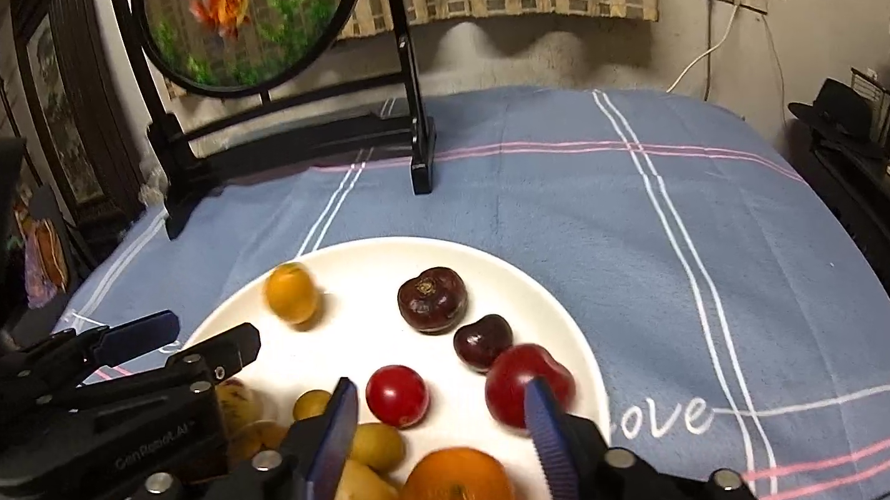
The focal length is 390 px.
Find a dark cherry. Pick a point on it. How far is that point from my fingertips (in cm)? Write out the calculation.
Where the fingertips would meet: pixel (447, 394), depth ≈ 12.9 cm
Dark cherry: pixel (478, 344), depth ≈ 19.6 cm
Forward = object depth − fingertip depth = 19.6 − 12.9 = 6.7 cm
Right of the fingertips ≈ 1.7 cm
Down from the fingertips ≈ -0.8 cm
Straight-line distance = √(forward² + right² + down²) = √(6.7² + 1.7² + (-0.8)²) = 7.0 cm
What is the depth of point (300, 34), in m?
0.32
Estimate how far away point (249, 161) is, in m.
0.42
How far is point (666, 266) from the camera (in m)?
0.23
